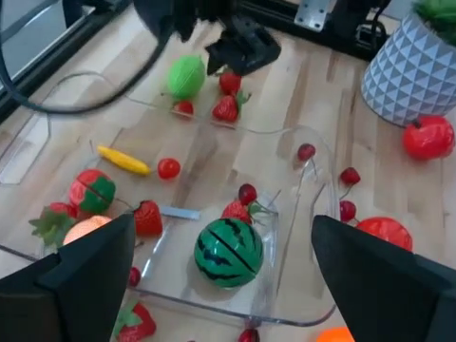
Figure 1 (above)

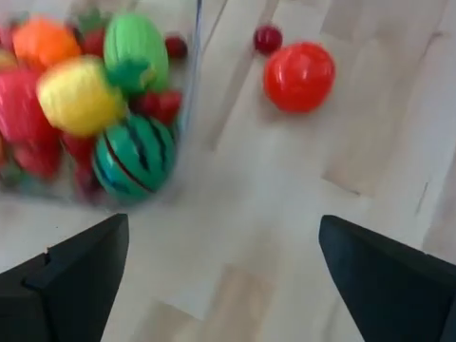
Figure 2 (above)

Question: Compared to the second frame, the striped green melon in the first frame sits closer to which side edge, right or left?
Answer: right

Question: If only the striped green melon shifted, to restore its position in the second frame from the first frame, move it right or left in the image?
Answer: left

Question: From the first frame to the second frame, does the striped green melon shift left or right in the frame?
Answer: left

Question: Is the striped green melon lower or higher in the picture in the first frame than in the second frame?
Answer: lower

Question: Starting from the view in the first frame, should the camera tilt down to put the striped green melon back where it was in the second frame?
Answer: yes

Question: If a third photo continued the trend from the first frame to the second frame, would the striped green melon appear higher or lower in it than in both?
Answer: higher

